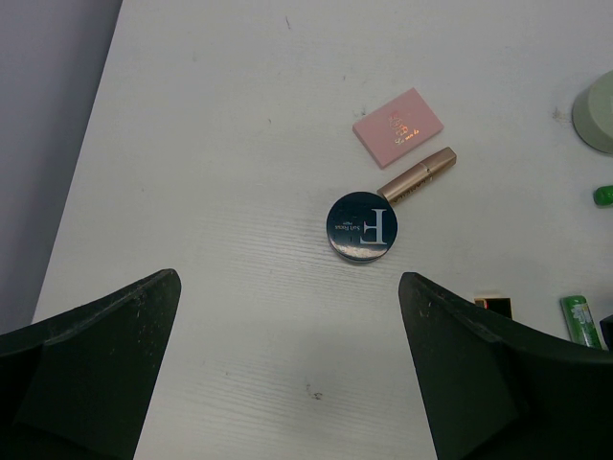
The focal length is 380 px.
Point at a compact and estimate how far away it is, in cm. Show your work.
Location: (362, 224)
Endpoints: (327, 227), (397, 227)
Apparent size = 397 − 327 = 70 px
Physical size ≈ 6.2 cm
Depth = focal length × physical size ÷ apparent size = 380 × 6.2 ÷ 70 = 33.7 cm
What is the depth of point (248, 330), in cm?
34.7
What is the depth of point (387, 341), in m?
0.34
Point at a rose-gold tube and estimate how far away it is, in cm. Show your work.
Location: (409, 181)
Endpoints: (384, 198), (453, 152)
Apparent size = √((453 − 384)² + (198 − 152)²) = 83 px
Physical size ≈ 7.8 cm
Depth = focal length × physical size ÷ apparent size = 380 × 7.8 ÷ 83 = 35.7 cm
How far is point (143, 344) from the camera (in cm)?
11.8
